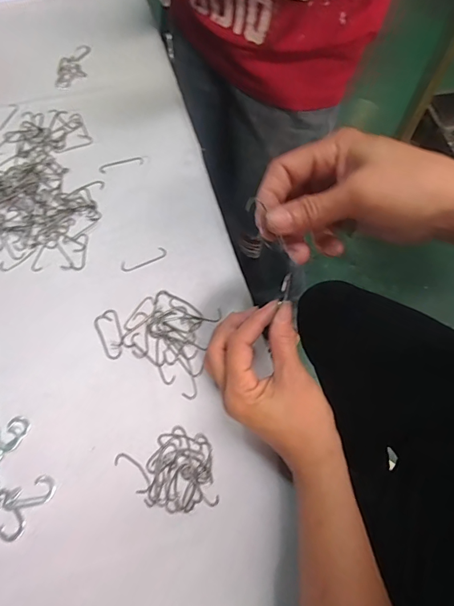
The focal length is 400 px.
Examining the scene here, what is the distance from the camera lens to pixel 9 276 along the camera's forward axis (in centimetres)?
38.5

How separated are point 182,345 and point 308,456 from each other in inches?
5.79

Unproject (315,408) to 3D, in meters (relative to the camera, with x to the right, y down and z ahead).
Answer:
(0.061, 0.073, 0.277)

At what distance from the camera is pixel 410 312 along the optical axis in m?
0.54

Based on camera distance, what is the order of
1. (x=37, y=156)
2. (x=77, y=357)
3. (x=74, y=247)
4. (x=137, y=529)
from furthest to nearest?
(x=37, y=156), (x=74, y=247), (x=77, y=357), (x=137, y=529)

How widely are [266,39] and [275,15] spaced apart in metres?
0.03

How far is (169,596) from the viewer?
280 millimetres

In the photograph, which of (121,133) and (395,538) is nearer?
(395,538)

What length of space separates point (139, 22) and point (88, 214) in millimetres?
326

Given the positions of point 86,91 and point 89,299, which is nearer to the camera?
point 89,299

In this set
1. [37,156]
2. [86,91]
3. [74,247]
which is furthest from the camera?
[86,91]

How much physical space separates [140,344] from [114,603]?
189 mm

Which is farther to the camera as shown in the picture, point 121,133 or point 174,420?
point 121,133

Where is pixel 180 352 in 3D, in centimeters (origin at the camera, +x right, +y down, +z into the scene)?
(-4.1, 4.4, 35.6)

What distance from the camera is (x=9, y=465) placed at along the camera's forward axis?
31.4 cm

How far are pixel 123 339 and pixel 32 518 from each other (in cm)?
15.1

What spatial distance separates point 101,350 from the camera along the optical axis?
13.97 inches

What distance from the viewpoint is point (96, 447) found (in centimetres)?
32.3

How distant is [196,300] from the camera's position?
376 millimetres

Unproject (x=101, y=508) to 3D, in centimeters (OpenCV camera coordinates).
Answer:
(-9.5, 15.5, 30.3)

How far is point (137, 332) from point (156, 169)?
0.20 metres

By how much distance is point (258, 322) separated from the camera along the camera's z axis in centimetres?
28.9

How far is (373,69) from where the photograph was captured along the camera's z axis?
1578 mm
